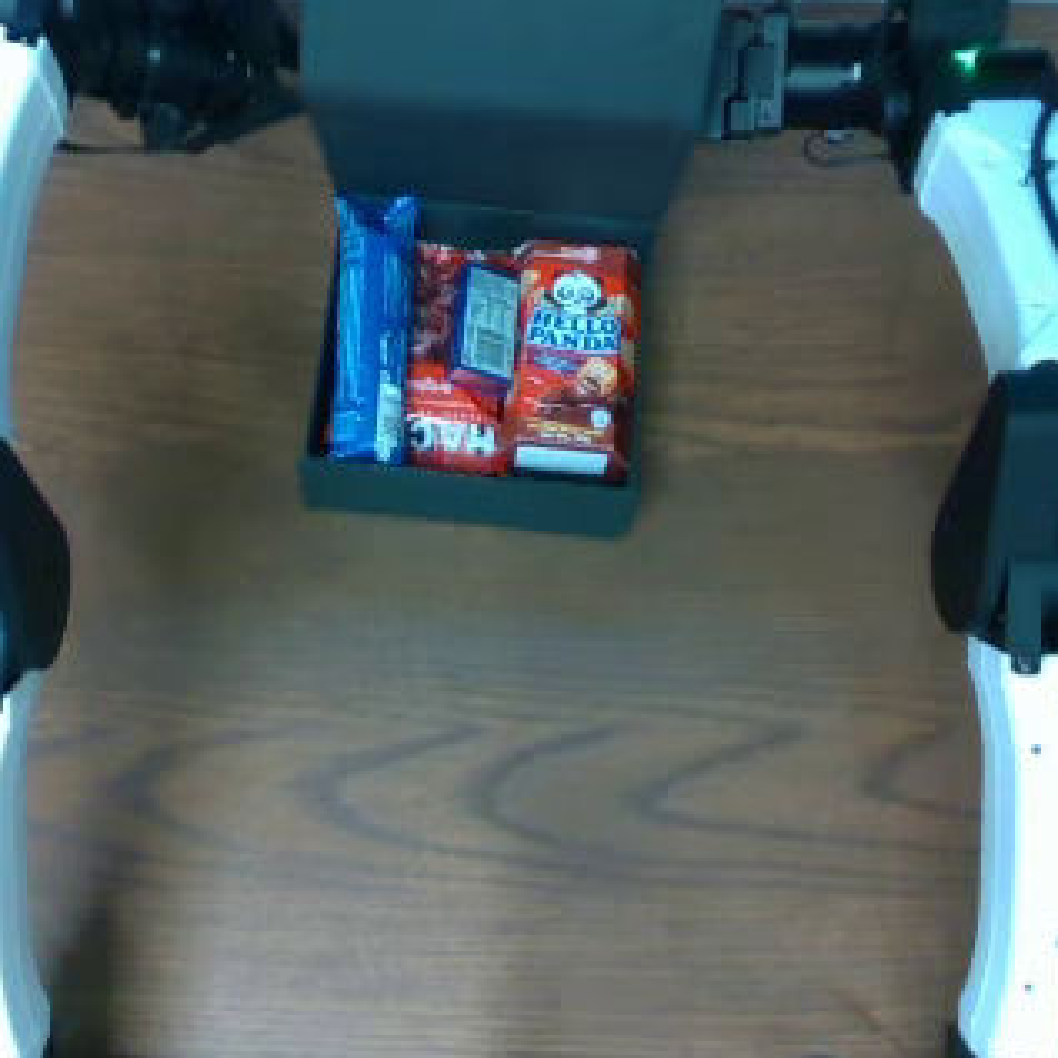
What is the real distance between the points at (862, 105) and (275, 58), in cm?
31.8
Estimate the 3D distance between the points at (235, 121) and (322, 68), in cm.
7.0
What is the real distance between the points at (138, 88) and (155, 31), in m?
0.03
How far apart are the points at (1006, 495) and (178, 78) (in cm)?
43.6
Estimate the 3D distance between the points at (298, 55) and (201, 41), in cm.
8.1
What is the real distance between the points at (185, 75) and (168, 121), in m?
0.05
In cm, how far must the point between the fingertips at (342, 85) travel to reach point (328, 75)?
1.5
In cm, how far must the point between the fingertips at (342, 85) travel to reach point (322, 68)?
2.0
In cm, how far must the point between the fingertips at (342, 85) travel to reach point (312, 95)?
3.5
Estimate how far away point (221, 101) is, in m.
0.76
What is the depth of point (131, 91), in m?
0.74
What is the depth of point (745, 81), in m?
0.84
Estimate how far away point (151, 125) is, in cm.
80.9
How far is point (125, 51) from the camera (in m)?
0.72
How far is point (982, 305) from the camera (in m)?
0.70
